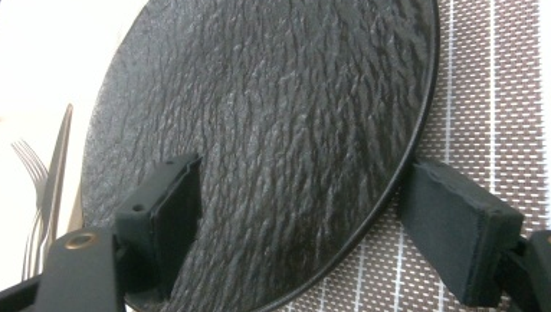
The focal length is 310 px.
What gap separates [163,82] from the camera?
195mm

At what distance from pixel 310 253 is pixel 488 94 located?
8.2 cm

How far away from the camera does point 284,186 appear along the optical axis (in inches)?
4.89

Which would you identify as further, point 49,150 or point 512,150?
point 49,150

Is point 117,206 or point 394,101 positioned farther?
point 117,206

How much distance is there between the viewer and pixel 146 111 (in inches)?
7.70

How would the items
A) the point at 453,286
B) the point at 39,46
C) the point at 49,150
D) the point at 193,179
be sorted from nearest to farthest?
the point at 453,286 < the point at 193,179 < the point at 49,150 < the point at 39,46

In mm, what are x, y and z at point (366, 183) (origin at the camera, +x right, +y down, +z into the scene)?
(29, 9, 100)

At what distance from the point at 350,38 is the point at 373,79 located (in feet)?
0.08

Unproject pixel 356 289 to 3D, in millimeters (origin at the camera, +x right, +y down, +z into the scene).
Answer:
(28, 47, 111)

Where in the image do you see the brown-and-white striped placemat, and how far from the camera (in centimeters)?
[486, 72], 10.9 centimeters

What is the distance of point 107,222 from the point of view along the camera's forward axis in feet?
0.56

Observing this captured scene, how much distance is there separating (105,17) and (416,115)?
0.33m

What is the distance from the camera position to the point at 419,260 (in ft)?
0.34

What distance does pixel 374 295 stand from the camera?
0.11 metres

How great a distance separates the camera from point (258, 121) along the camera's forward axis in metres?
0.14

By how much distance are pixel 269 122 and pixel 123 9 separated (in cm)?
24.0

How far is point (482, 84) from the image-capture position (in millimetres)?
109
